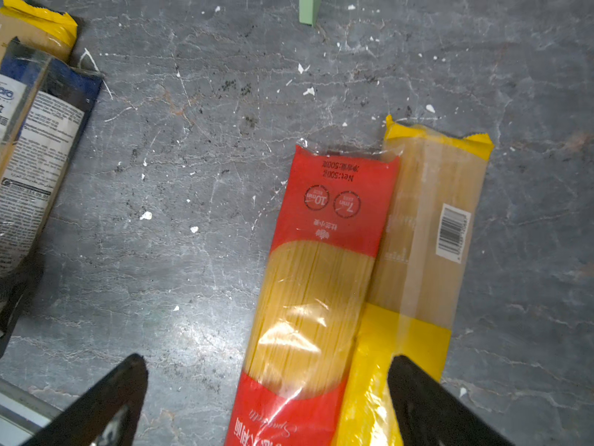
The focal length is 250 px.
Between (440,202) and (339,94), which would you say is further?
(339,94)

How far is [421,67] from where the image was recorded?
247 millimetres

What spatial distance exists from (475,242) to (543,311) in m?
0.070

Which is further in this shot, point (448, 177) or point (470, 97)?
point (470, 97)

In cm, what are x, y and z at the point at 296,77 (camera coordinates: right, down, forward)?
(-0.2, -13.3, 24.6)

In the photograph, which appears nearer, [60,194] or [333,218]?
[333,218]

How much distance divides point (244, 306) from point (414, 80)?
252 millimetres

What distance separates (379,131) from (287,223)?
4.72 inches

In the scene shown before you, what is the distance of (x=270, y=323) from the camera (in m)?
0.197

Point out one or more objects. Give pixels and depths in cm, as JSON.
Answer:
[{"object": "red-ended floor bag", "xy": [318, 290], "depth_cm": 19.6}, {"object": "yellow-ended floor bag", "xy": [426, 246], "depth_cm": 19.4}]

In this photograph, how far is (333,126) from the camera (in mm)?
242

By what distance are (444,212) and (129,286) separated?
0.283 metres

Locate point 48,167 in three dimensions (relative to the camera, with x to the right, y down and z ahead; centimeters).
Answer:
(-24.9, -5.2, 22.4)

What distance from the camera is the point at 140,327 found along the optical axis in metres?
0.223

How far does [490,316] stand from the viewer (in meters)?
0.225

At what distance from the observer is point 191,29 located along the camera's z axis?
0.253m

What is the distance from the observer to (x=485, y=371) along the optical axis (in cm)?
22.1

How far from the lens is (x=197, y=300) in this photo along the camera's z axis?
0.739 ft
